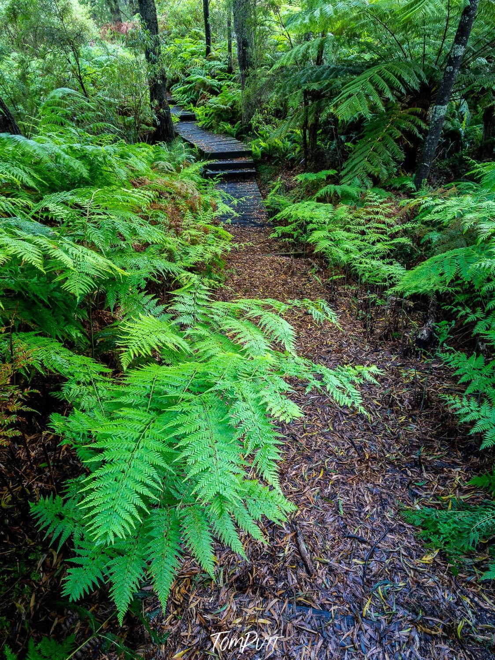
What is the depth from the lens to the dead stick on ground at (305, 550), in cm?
175.0
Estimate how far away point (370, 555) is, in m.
1.799
